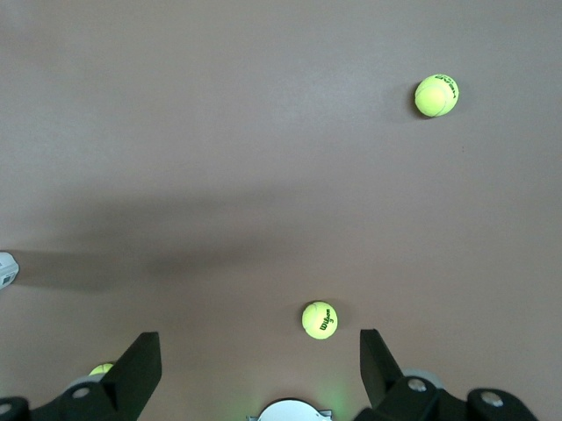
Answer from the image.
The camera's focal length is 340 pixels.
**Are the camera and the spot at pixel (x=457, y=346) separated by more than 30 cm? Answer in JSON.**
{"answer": true}

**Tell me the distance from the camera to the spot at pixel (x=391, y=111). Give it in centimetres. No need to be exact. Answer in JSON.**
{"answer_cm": 60}

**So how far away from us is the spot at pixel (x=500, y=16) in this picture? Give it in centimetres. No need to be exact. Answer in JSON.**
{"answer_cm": 56}

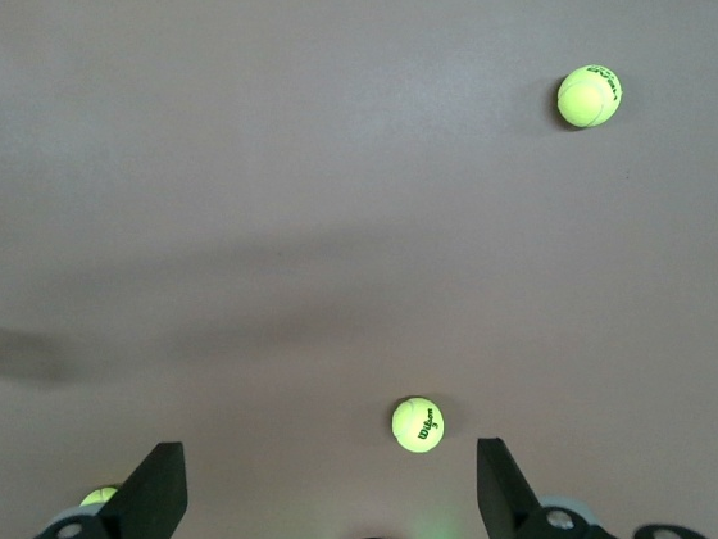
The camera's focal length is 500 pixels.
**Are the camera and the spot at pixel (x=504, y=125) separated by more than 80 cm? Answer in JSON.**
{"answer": false}

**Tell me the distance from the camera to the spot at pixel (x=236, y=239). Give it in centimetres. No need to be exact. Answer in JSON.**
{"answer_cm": 64}

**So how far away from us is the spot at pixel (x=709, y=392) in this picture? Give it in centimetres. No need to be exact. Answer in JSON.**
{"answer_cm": 67}

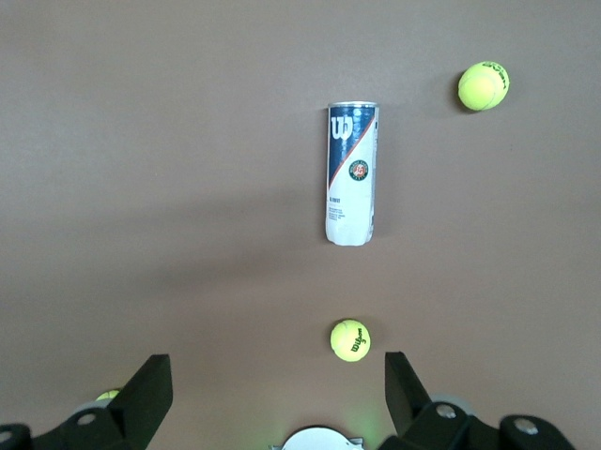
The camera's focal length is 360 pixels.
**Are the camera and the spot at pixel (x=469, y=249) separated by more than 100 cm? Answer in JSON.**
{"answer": false}

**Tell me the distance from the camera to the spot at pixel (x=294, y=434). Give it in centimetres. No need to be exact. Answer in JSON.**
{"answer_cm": 71}

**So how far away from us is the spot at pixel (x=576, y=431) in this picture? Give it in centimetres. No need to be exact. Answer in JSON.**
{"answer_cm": 71}

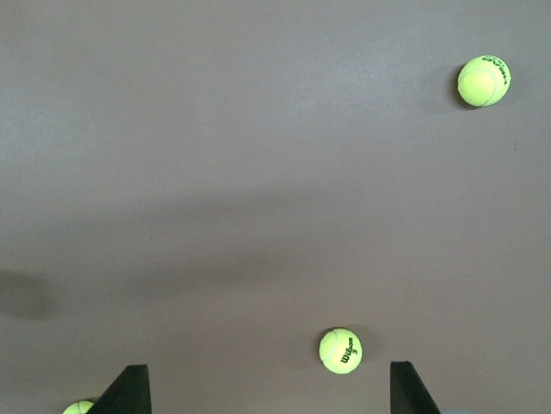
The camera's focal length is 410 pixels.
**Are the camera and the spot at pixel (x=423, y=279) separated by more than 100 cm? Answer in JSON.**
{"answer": false}

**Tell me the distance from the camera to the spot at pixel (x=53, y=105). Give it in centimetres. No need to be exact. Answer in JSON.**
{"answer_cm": 63}

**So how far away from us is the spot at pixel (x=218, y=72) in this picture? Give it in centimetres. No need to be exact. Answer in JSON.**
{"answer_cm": 61}

